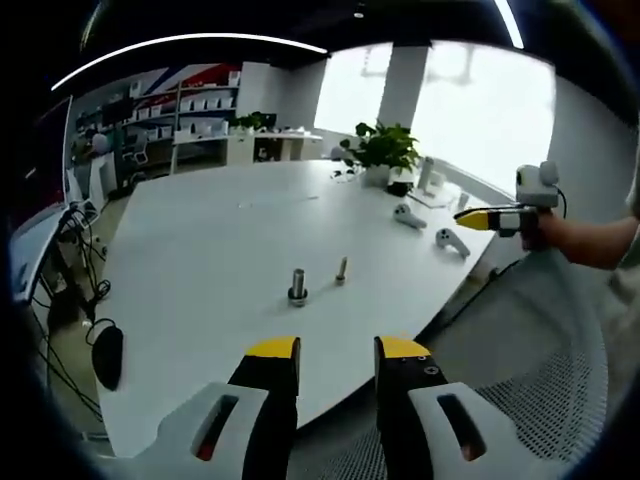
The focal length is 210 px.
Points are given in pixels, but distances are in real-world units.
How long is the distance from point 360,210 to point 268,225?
13.59 inches

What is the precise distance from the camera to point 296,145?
331.2cm

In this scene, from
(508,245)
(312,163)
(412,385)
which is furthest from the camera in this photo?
(508,245)

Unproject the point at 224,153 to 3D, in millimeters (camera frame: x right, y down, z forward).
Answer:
(-1708, -1423, 2800)

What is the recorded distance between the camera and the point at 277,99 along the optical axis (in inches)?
186.65

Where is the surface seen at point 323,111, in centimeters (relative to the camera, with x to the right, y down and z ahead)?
(-21.3, -290.8, 400.2)

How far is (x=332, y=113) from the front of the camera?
385.2cm

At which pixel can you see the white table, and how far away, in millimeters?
(200, 240), 449 millimeters

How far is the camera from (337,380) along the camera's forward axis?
0.248m

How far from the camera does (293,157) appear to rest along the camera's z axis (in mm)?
3436

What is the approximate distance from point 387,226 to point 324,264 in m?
0.312

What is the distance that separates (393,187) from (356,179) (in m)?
0.223

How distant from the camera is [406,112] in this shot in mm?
2700

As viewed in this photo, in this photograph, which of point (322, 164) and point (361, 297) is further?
point (322, 164)

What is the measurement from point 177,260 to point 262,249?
0.672 ft

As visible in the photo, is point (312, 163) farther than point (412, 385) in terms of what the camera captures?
Yes

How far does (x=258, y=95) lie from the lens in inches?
171.21

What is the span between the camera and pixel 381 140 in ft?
3.165
